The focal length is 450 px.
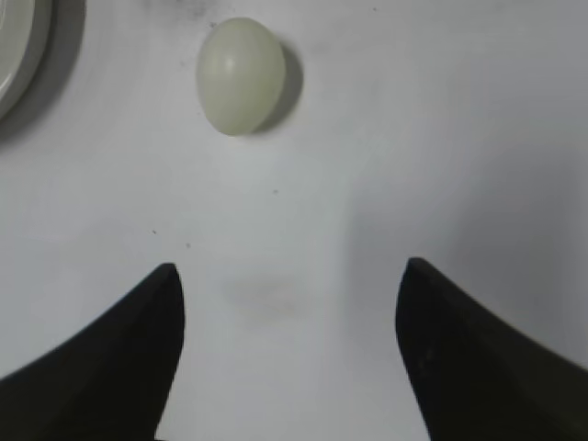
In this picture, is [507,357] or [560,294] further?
[560,294]

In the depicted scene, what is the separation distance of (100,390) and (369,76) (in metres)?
0.209

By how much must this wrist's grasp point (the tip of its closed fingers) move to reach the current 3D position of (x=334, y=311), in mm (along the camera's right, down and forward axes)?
(24, 39, 147)

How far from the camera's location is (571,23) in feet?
0.724

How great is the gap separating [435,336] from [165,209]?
21.0cm

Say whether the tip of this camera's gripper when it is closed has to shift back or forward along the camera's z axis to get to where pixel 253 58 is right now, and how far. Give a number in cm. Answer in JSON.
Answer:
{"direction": "forward", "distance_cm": 8.8}

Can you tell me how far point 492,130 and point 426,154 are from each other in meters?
0.035

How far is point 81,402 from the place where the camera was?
0.064 metres

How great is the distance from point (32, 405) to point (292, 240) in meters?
0.205

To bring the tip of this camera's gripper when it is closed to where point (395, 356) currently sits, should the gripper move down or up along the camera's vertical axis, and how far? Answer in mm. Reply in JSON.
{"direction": "down", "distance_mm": 64}

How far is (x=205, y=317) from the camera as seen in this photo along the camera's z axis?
282mm

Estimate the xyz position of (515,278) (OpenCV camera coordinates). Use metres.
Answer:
(0.119, 0.041, 0.247)

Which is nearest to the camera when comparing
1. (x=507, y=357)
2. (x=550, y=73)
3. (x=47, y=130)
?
(x=507, y=357)

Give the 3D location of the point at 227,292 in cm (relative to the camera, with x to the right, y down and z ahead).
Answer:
(-4.2, 5.4, 27.7)

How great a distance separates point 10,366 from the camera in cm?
31.3

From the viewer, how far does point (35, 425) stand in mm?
56

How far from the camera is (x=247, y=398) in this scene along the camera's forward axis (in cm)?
28.8

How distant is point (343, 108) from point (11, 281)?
243 millimetres

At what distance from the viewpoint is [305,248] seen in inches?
10.37

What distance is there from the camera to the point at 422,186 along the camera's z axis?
9.69 inches

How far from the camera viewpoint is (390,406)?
0.895ft

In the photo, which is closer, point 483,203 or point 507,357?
point 507,357

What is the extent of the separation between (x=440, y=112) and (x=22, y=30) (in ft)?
0.760

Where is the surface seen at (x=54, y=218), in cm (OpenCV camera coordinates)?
(-15.2, 0.9, 28.7)

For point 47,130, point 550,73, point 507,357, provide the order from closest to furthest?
point 507,357
point 550,73
point 47,130

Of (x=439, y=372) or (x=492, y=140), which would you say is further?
(x=492, y=140)

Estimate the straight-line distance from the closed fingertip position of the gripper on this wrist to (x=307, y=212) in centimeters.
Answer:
14.0
